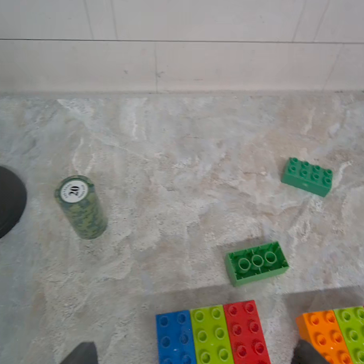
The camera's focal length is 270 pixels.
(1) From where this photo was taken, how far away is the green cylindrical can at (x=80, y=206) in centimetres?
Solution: 26.5 cm
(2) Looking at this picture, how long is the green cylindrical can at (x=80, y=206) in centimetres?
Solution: 7.2 cm
